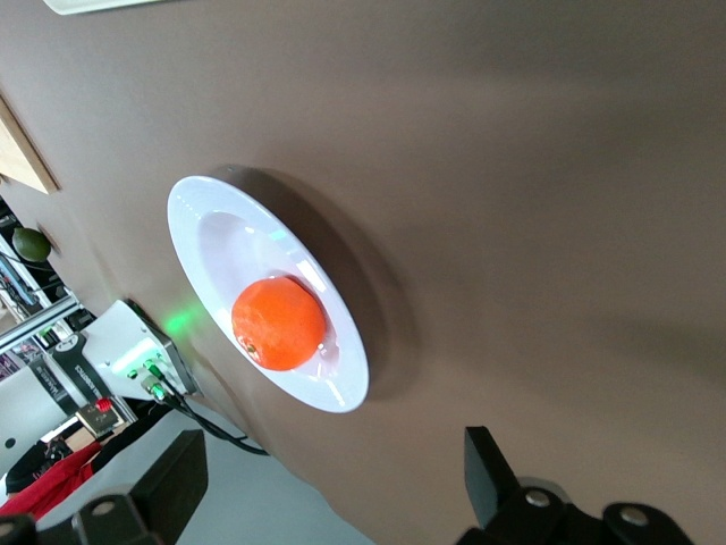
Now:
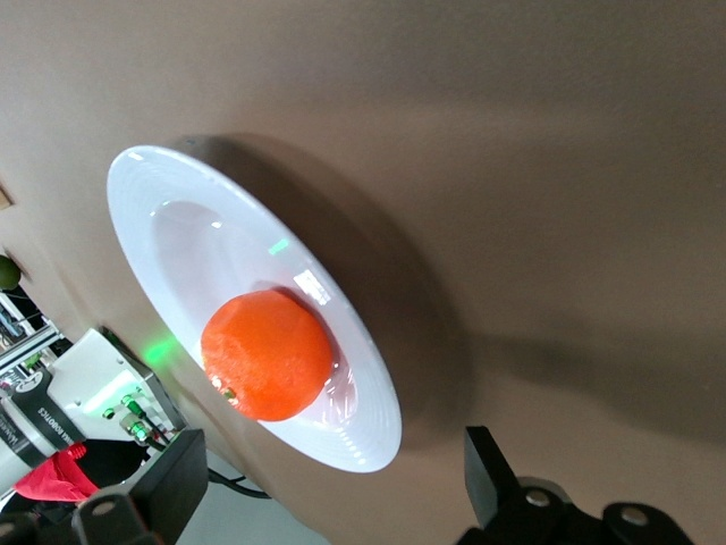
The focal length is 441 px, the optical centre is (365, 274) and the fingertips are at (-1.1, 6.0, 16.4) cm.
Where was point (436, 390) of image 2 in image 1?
[395, 354]
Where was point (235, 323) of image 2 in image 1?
[258, 299]
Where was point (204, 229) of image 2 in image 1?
[235, 232]
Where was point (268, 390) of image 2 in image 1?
[279, 347]
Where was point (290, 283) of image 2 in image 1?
[297, 273]
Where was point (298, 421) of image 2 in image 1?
[298, 374]
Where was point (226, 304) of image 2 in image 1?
[251, 285]
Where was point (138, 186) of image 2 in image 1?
[191, 201]
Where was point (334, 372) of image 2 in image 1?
[325, 339]
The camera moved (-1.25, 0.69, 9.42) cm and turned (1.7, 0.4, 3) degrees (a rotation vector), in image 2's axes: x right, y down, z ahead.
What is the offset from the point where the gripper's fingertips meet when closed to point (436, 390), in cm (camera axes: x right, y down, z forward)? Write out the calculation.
Same point in image 1: (395, 354)
Lens distortion: small
Without the rotation = (395, 354) rotated by (-1.7, -0.4, -3) degrees = (397, 366)
Disparity in x = 397 - 436 = -39 px
Pixels from centre = 397 - 365 = 32 px
Depth = (focal length * move right - pixels from centre * move ahead) / disparity = (441 * (-1.25) - 32 * 9.42) / (-39) = (-551.25 - 301.44) / (-39) = -852.69 / (-39) = 21.9 cm
Right of the camera = (x - centre x) * depth / focal length = (436 - 365) * 21.9 / 441 = 3.5 cm
Down from the camera = (y - centre y) * depth / focal length = (390 - 274) * 21.9 / 441 = 5.8 cm
From the fingertips = (right, down, depth) - fingertips = (3.5, 5.8, 21.9) - (-1.1, 6.0, 16.4) = (4.6, -0.2, 5.5) cm
Between the fingers? no
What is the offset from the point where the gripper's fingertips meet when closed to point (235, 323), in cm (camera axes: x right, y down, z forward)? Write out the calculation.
Same point in image 1: (258, 299)
Lens distortion: small, but the parallax is too slight for a reliable depth
Estimated depth: about 22.5 cm
Right of the camera = (x - centre x) * depth / focal length = (235 - 365) * 22.5 / 441 = -6.6 cm
Down from the camera = (y - centre y) * depth / focal length = (323 - 274) * 22.5 / 441 = 2.5 cm
From the fingertips = (right, down, depth) - fingertips = (-6.6, 2.5, 22.5) - (-1.1, 6.0, 16.4) = (-5.5, -3.5, 6.1) cm
Between the fingers? no
